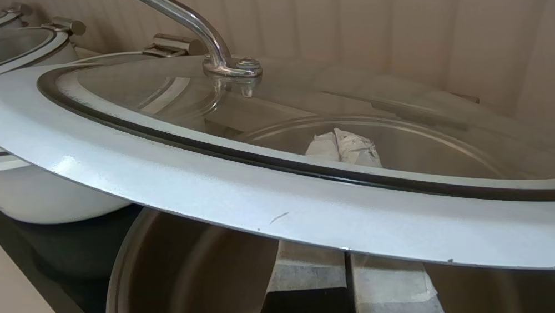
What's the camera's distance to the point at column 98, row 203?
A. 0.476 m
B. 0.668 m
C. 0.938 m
A. 0.476 m
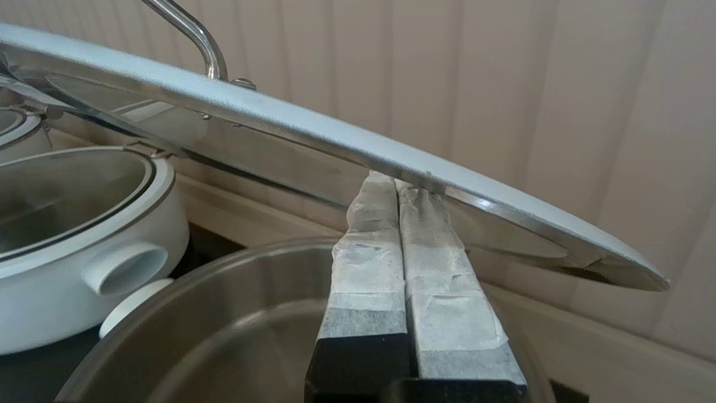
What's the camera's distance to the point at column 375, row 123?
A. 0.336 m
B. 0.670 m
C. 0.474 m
C. 0.474 m
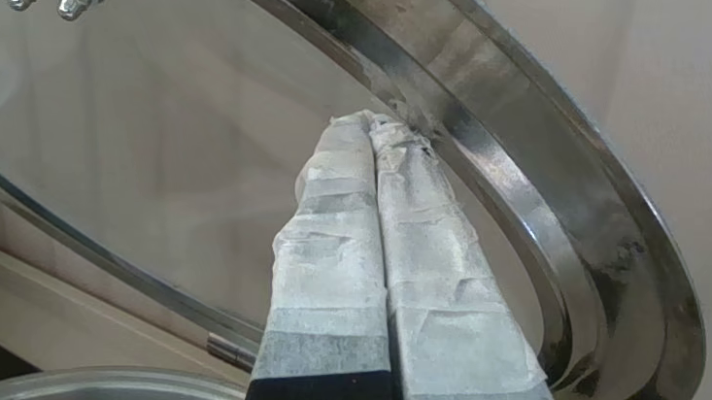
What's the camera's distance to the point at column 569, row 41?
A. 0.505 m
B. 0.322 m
B. 0.322 m
